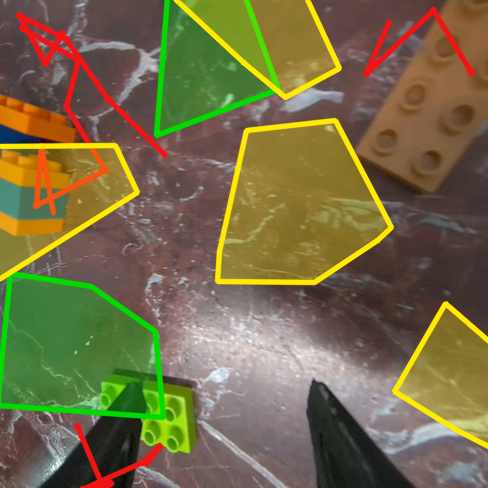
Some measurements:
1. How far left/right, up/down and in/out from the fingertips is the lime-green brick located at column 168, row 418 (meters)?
0.032m to the left / 0.068m down / 0.035m forward
